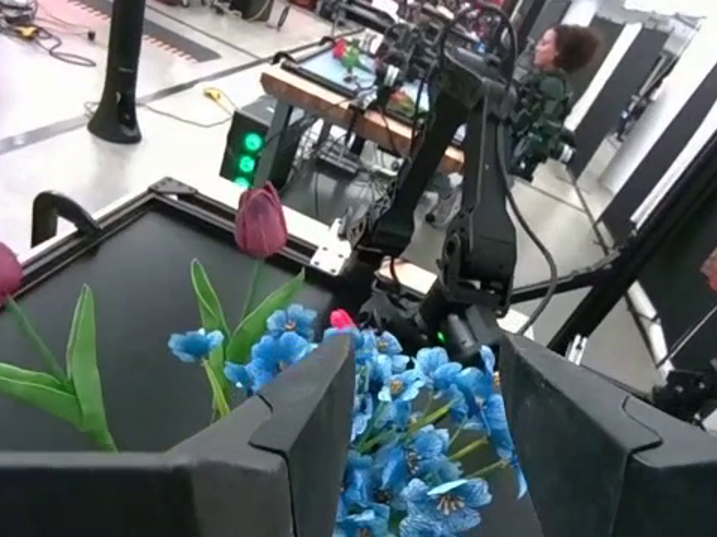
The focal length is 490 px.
Going sideways, which direction moves the gripper toward the broad green leaf at (30, 387): right or left?
A) right
B) left
B

Are the parallel jaws to the right of the long green leaf at (80, 354)?
A) No
B) Yes
B

